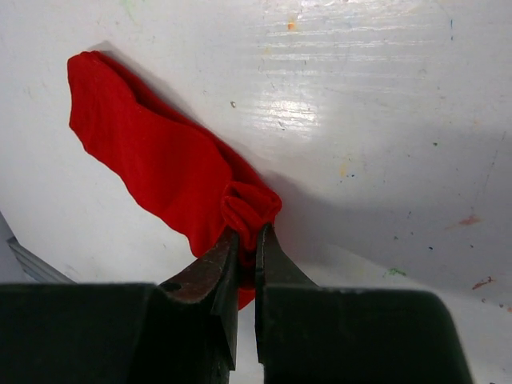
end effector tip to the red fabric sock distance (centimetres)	5.3
